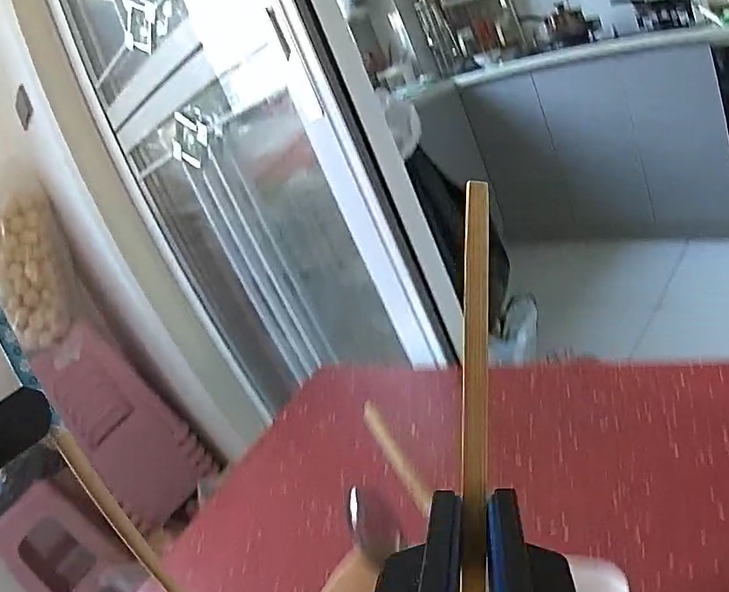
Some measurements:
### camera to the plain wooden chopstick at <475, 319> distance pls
It's about 5.2 in away.

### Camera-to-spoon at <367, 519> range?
The spoon at <367, 519> sits about 10.5 in away.

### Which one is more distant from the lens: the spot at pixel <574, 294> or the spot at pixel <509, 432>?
The spot at pixel <574, 294> sits farther back.

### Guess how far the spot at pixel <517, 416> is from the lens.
It's roughly 20.2 in from the lens.

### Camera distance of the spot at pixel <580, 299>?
I'd estimate 67.7 in.

